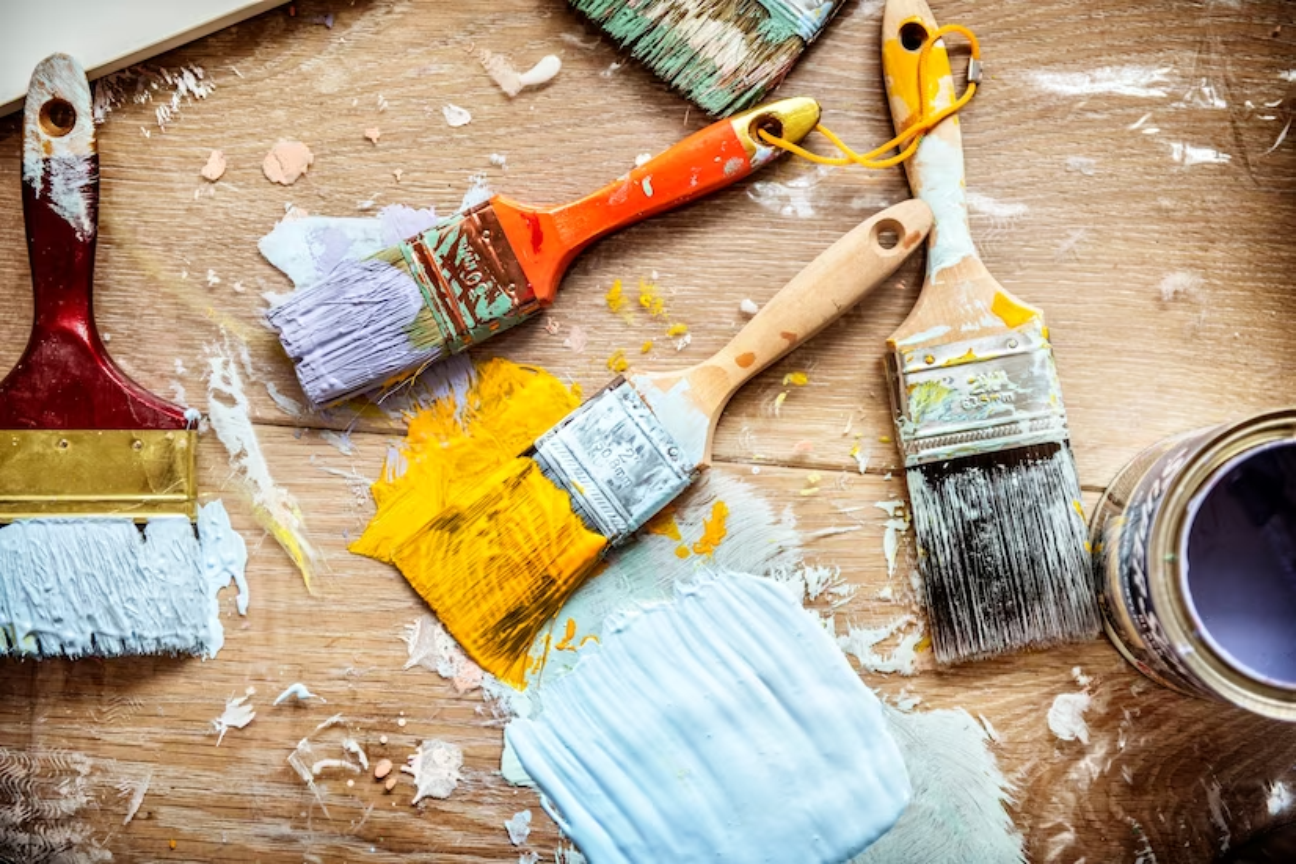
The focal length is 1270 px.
**Question:** will need to grip the paintbrush with light blue paint near (498, 262), how wide is it
[a] 4.7 cm [b] 10.1 cm [c] 2.2 cm [d] 22.0 cm
**Answer:** [a]

**Question:** Could you estimate how far the orange plastic brush handle near (648, 188) is from the camera?
[a] 460.4 cm [b] 48.2 cm [c] 102.2 cm [d] 217.0 cm
**Answer:** [b]

**Question:** Counting whichever dimension is longest, which is bigger, the orange plastic brush handle near (648, 188) or the paintbrush with light blue paint near (498, 262)?
[a] the orange plastic brush handle [b] the paintbrush with light blue paint
**Answer:** [b]

